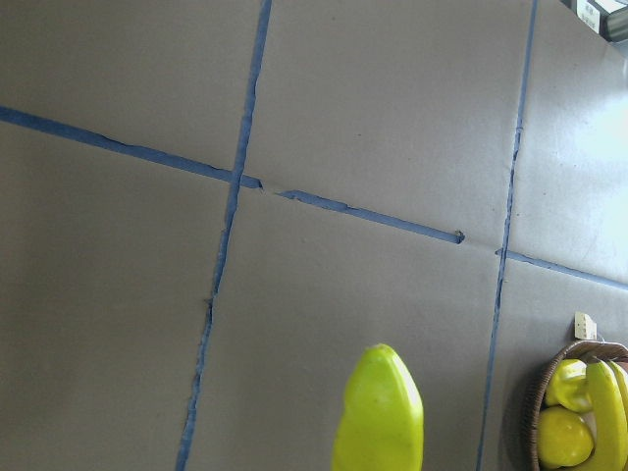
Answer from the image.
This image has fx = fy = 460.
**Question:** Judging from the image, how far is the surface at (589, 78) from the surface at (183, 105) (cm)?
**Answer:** 67.7 cm

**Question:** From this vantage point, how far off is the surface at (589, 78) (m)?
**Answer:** 0.738 m

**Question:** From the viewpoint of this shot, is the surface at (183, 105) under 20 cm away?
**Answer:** No

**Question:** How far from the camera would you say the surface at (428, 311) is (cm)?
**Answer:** 53.5 cm

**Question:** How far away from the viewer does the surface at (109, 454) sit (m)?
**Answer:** 0.346 m

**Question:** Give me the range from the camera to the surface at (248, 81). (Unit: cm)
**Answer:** 41.0 cm

